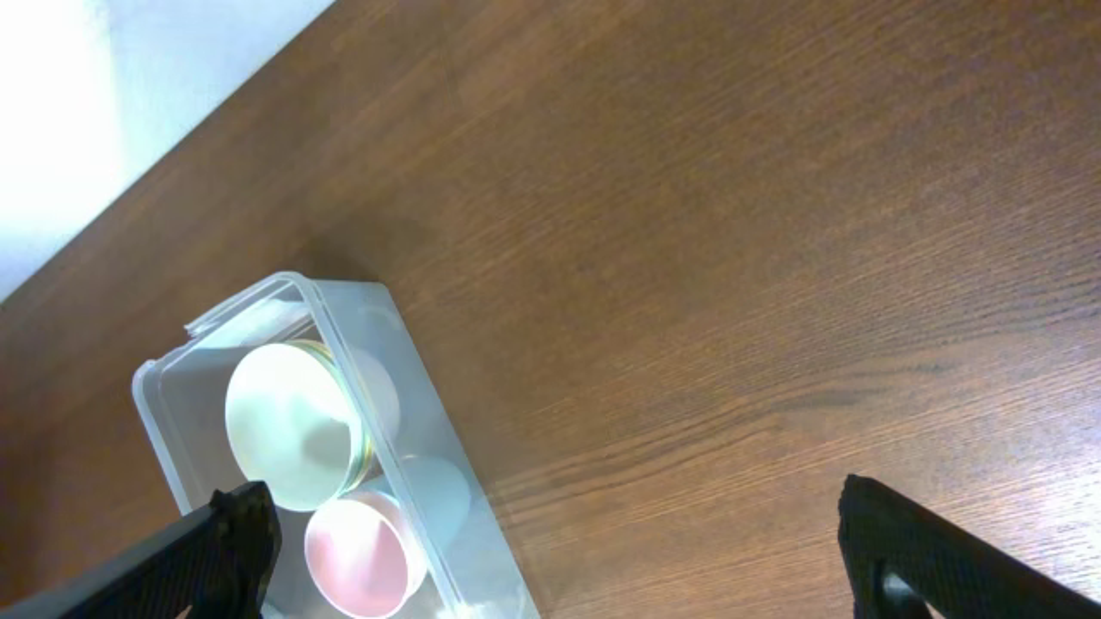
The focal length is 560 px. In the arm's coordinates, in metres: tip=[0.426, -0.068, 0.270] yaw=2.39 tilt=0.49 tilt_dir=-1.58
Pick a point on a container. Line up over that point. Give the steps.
Container: pixel (338, 315)
Where the gripper would land: (698, 333)
Error right in the picture ~ -0.218 m
Error up in the picture ~ 0.010 m
Picture right, in the arm's axes = (cos(yaw), sin(yaw)) = (cos(2.39), sin(2.39)) = (-0.731, 0.683)
Picture up, in the arm's axes = (-sin(yaw), cos(yaw)) = (-0.683, -0.731)
Move = error right * picture right + error up * picture up = -0.218 * (-0.731, 0.683) + 0.010 * (-0.683, -0.731) = (0.153, -0.156) m
Goal = tip + move = (0.426, -0.068) + (0.153, -0.156) = (0.579, -0.224) m
Length of the move = sqrt(0.153**2 + (-0.156)**2) = 0.219 m
Lined up before moving (within 0.02 m)? 0.219 >= 0.02, so no
